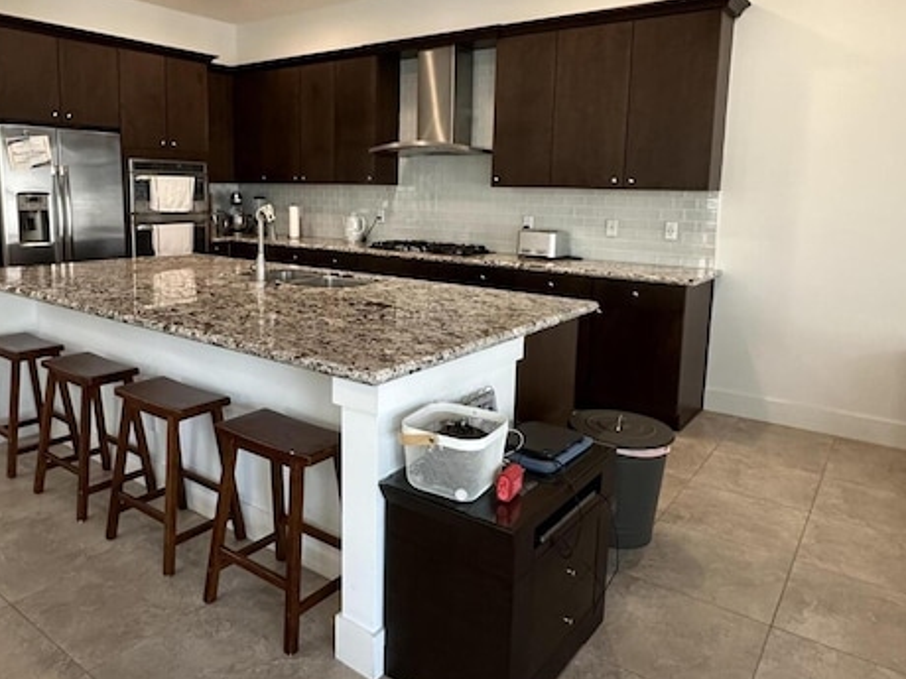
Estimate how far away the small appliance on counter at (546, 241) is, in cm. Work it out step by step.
Edge pixels: (517, 241), (569, 246)
Real span ~ 35.4 cm
Span in pixels = sqrt((569 - 517)**2 + (246 - 241)**2) = 52 px
Focal length ~ 670 px
Distance = focal length * real span / span in pixels = 670 * 35.4 / 52 = 456.1 cm
